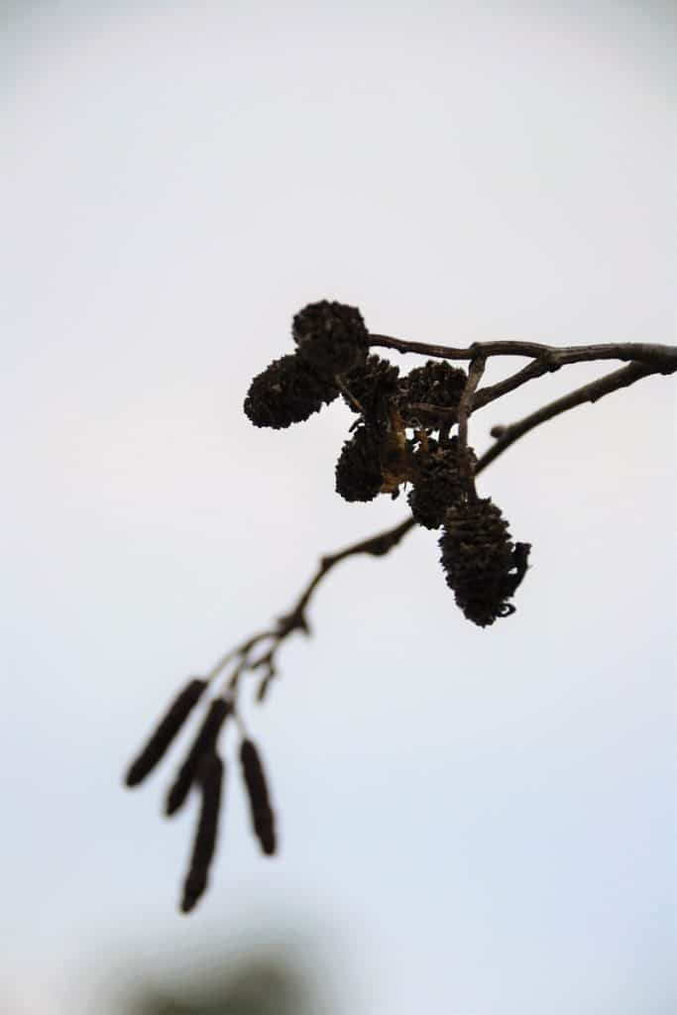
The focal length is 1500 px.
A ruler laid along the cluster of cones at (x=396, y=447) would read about 5.8 centimeters.
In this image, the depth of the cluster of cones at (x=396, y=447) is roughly 24.6 centimeters.
